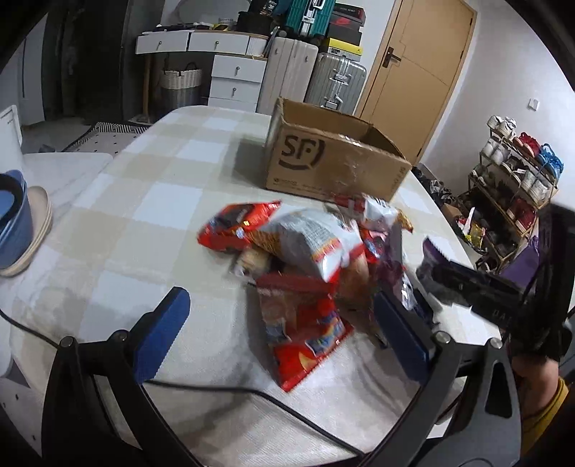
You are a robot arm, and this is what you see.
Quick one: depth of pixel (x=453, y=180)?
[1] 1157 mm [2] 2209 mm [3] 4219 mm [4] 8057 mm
[2] 2209 mm
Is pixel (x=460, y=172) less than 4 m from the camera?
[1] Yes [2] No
[1] Yes
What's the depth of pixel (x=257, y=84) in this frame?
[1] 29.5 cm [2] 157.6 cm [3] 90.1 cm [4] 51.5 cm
[2] 157.6 cm
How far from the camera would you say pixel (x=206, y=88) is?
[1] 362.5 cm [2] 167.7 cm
[2] 167.7 cm
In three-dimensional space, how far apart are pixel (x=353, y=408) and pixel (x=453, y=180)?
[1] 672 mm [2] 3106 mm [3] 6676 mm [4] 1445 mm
[2] 3106 mm
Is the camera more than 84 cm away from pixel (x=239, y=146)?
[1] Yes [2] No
[2] No
